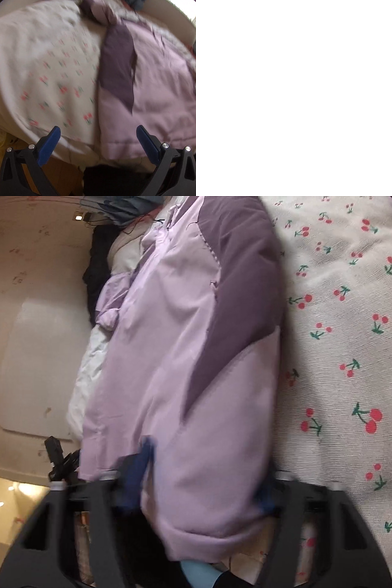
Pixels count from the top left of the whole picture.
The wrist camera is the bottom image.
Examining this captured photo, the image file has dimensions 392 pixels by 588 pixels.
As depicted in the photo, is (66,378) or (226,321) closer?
(226,321)

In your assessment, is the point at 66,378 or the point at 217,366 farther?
the point at 66,378

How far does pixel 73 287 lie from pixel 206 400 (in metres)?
1.442

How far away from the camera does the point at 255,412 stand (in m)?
0.080

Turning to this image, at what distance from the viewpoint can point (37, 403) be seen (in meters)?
0.789

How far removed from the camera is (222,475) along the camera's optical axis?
0.246 ft

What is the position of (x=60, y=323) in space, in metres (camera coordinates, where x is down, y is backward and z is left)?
(-0.446, -0.904, 0.882)

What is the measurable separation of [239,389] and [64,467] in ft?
1.793

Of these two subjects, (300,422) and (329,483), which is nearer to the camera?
(329,483)

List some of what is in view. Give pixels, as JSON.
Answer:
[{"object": "pale wall", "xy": [12, 314]}, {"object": "cherry sheet", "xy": [361, 346]}]

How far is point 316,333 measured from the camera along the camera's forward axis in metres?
0.086

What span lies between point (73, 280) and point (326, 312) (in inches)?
59.08

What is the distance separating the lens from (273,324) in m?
0.089

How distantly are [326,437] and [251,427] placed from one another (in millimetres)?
43

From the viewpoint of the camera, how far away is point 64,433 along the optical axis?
35.17 inches

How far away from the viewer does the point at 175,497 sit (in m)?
0.082

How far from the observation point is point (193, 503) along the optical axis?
7.6 cm

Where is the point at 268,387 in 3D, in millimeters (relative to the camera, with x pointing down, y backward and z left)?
(-2, -83, -34)
